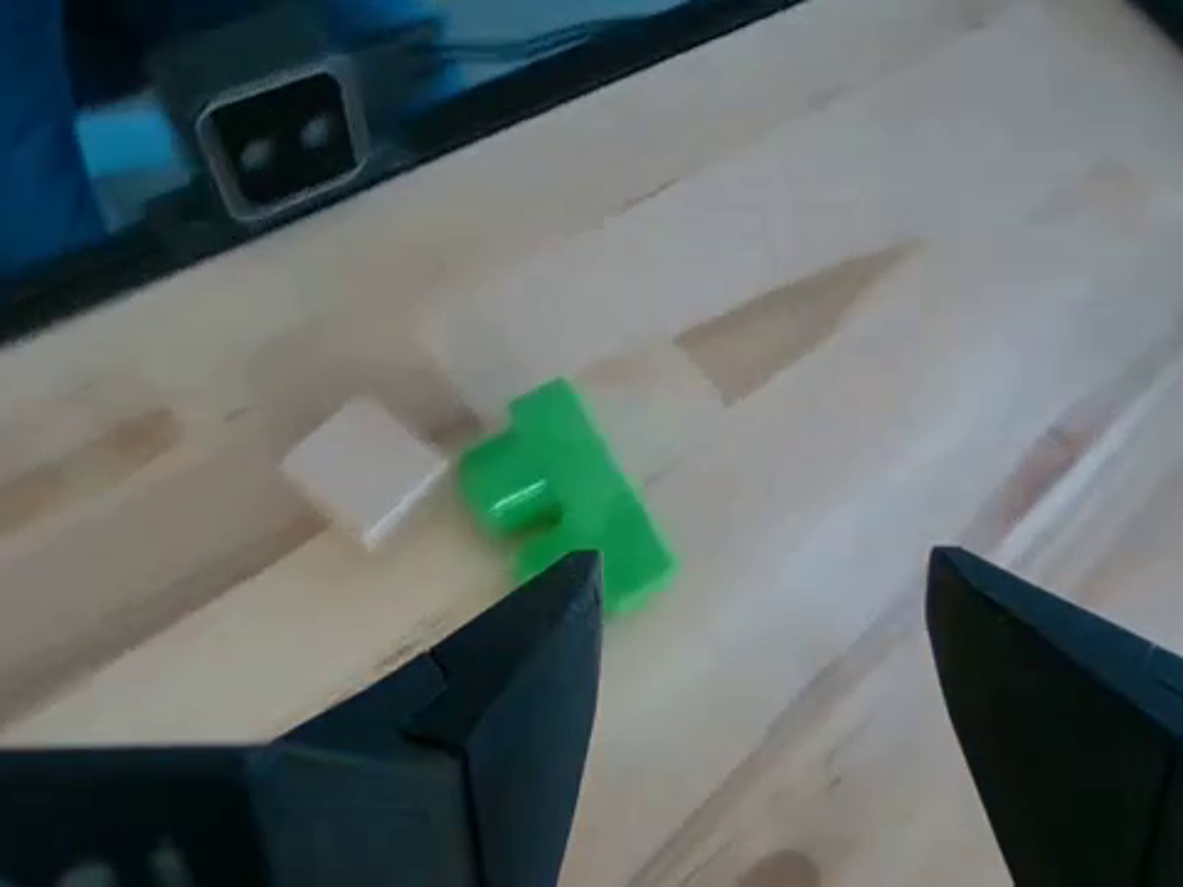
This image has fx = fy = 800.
<question>If this photo were rotated a quarter turn clockwise, would the green block @ (565, 501) end up below or above the tan block @ (368, 469)?</question>
<answer>below</answer>
<question>In the camera image, the green block @ (565, 501) is absent from which side of the tan block @ (368, 469): left or right?</question>
<answer>left</answer>
